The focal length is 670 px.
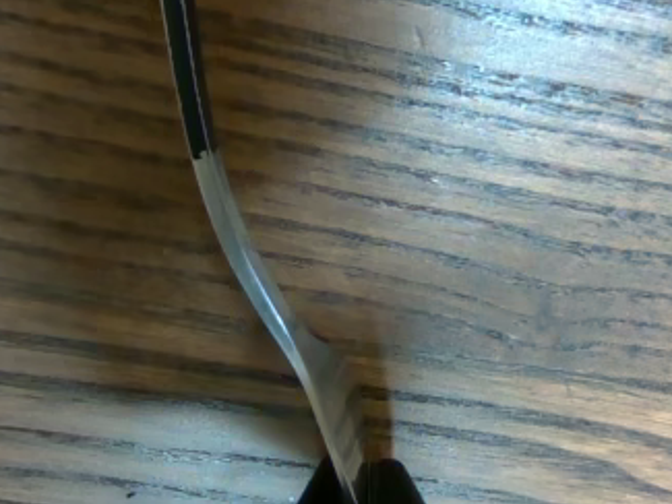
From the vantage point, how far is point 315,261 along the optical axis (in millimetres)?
86

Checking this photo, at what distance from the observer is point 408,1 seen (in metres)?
0.07

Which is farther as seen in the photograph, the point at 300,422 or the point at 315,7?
the point at 300,422

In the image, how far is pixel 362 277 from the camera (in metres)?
0.09

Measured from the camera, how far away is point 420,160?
0.08m

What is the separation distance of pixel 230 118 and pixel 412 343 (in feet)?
0.12

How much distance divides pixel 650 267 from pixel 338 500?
0.05m

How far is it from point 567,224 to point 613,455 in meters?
0.04

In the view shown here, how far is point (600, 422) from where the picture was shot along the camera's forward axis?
97 mm

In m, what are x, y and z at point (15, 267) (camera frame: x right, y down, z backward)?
(-0.040, 0.002, -0.086)

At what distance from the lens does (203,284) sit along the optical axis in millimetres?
87

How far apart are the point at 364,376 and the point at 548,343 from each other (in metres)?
0.03

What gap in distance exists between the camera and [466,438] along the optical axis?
3.82 inches

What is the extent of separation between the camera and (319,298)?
88mm

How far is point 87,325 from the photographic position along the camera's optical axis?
8.9cm

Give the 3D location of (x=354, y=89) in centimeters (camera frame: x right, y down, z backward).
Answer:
(0.2, -1.9, -7.9)

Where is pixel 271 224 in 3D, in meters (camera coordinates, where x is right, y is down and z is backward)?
(-0.008, -0.003, -0.084)

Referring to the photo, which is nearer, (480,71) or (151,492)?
(480,71)

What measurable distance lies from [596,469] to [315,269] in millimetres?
54
